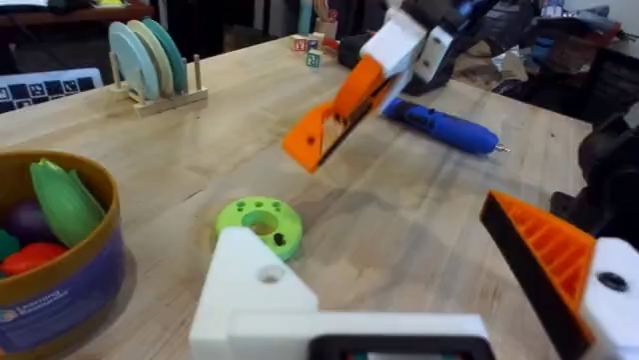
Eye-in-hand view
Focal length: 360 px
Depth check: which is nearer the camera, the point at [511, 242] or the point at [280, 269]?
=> The point at [280, 269].
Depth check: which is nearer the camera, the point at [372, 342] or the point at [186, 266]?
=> The point at [372, 342].
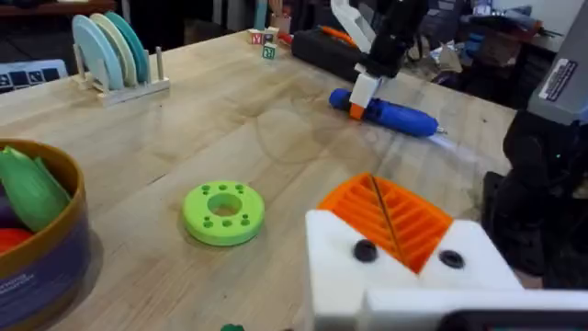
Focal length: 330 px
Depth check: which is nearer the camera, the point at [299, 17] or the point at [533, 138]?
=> The point at [533, 138].
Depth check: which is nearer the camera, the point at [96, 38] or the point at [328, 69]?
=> The point at [96, 38].
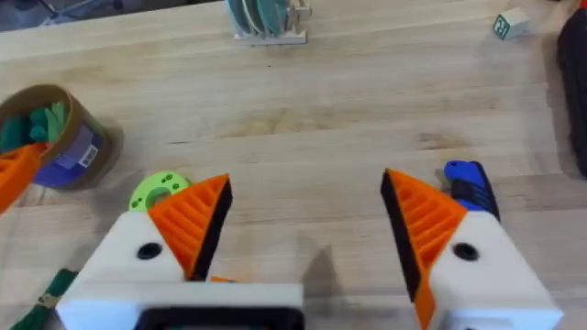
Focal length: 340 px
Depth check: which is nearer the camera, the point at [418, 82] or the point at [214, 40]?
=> The point at [418, 82].
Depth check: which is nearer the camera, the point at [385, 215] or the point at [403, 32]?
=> The point at [385, 215].
